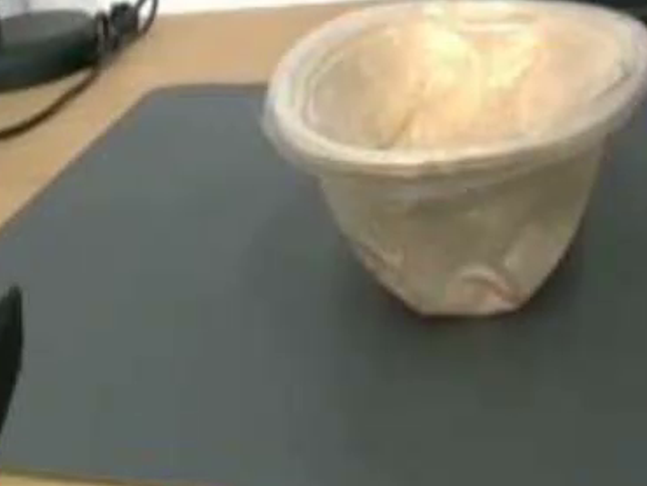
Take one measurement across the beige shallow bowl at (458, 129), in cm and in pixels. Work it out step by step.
Physical span ≈ 13.4 cm
Edge pixels: (296, 45), (588, 196)
Apparent span = √((588 − 296)² + (196 − 45)²) = 329 px
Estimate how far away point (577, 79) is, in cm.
37.3
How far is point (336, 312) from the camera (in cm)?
36.0
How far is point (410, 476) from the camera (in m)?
0.277
